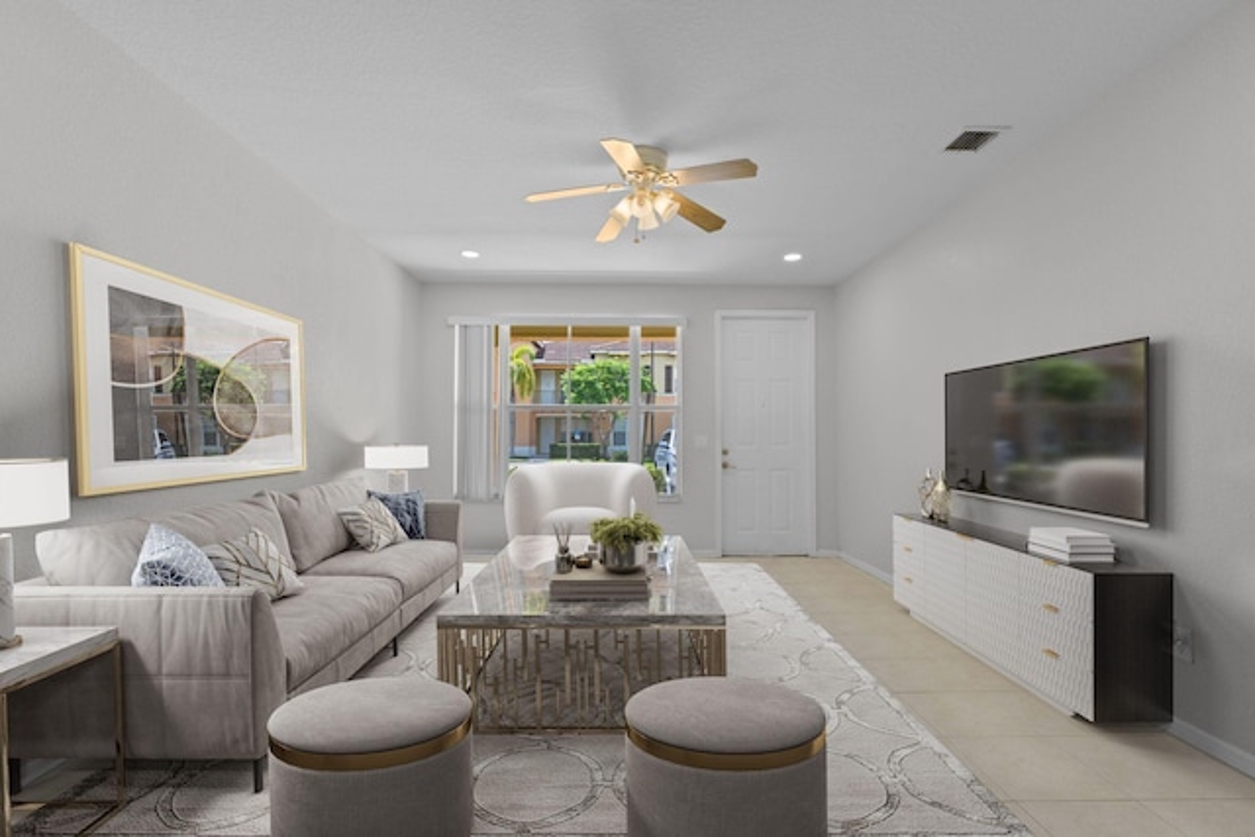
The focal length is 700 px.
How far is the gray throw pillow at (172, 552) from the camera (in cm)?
232.4
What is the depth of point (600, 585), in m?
2.73
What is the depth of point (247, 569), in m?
2.79
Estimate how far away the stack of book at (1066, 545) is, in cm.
282.4
